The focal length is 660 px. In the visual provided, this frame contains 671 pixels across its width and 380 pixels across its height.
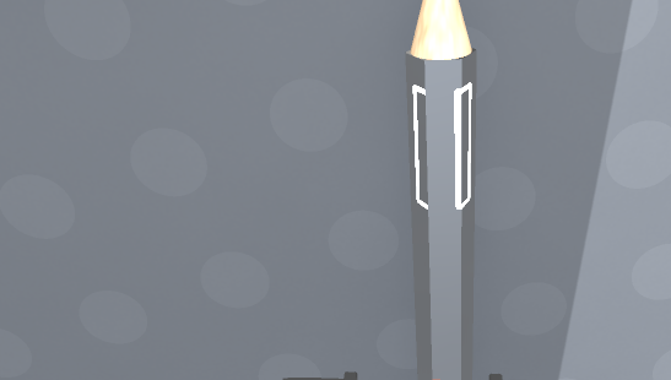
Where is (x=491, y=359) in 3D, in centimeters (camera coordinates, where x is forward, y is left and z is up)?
(13.3, -3.2, -3.5)

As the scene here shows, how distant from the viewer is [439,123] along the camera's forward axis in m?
0.100

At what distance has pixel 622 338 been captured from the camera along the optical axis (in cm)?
12.9

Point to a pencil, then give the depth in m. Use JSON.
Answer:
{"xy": [443, 228], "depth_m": 0.108}

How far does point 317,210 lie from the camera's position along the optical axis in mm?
120

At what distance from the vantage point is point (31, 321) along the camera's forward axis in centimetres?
13.6

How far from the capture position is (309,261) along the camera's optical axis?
125 millimetres

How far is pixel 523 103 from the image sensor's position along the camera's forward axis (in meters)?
0.108

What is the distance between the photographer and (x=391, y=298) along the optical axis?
128 millimetres

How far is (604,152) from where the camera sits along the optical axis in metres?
0.111

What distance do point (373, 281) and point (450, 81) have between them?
0.046 m

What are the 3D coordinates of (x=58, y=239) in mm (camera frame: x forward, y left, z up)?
(127, 50, -9)
